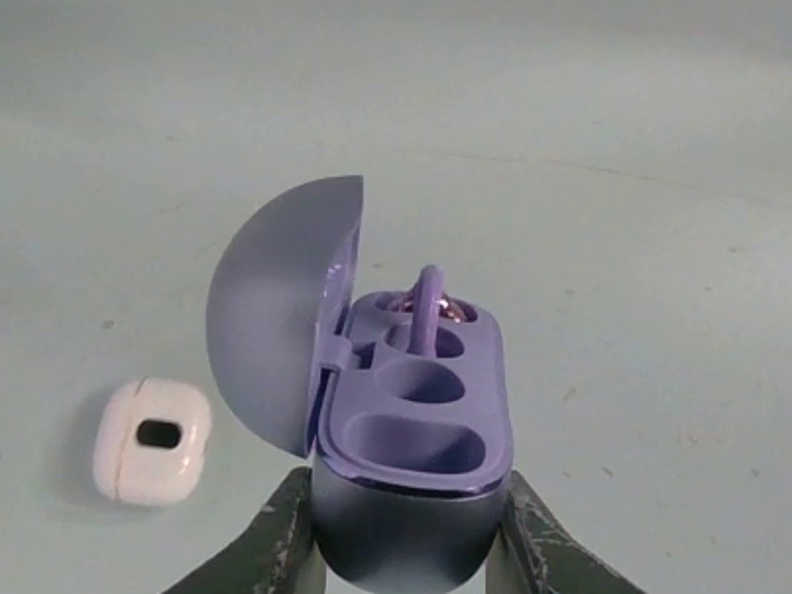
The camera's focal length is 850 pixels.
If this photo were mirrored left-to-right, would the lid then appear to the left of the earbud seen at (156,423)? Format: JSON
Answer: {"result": "yes"}
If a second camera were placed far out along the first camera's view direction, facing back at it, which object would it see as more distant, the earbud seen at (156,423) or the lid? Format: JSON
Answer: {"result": "the lid"}
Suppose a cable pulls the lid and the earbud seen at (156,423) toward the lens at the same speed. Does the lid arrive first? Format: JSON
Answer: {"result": "yes"}
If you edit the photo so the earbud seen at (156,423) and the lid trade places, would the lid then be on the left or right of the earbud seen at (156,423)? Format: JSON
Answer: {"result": "left"}
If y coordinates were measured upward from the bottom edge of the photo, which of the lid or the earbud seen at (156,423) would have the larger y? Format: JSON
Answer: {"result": "the lid"}
